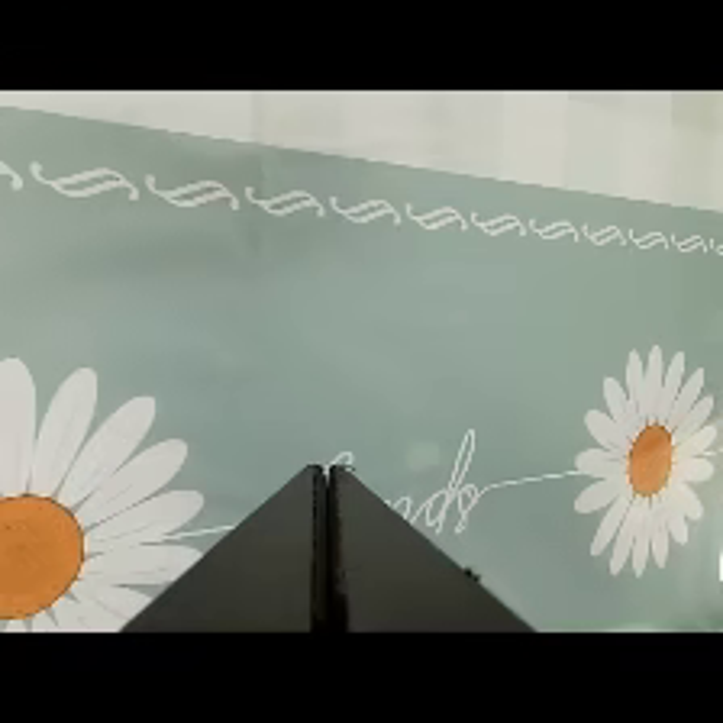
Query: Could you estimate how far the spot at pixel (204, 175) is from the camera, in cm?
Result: around 25.8 cm
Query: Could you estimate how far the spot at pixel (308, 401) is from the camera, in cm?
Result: around 28.8 cm
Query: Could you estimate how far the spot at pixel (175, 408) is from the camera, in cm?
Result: around 25.9 cm
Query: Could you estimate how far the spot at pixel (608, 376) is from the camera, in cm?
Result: around 38.3 cm
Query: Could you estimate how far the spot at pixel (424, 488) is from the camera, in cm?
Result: around 32.2 cm
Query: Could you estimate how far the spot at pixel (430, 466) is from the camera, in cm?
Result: around 32.4 cm
